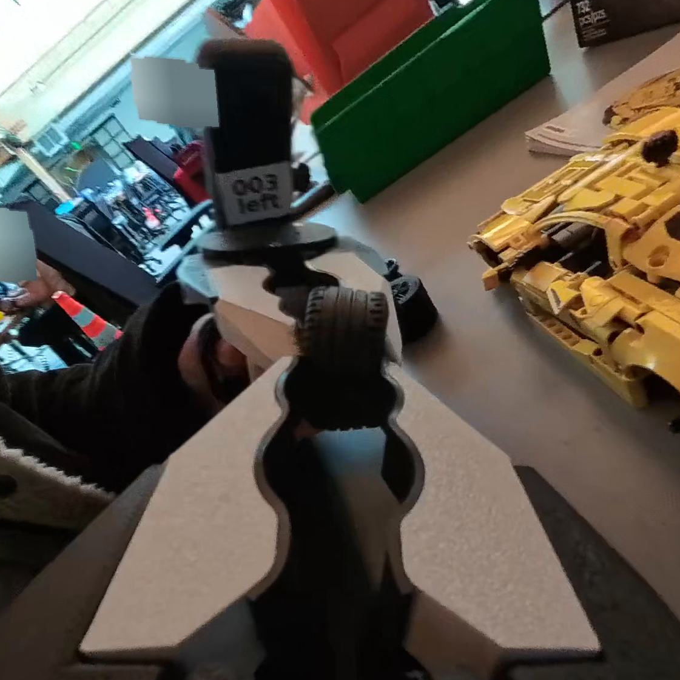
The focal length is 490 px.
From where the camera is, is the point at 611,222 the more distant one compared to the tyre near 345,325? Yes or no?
Yes.

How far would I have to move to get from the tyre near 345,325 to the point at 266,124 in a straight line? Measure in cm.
approx 16.2 cm

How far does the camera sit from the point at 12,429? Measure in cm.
About 33.2 cm.

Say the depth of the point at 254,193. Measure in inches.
Its depth is about 11.0 in.

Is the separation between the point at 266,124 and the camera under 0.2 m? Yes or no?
No.

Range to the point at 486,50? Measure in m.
The depth is 0.605 m.

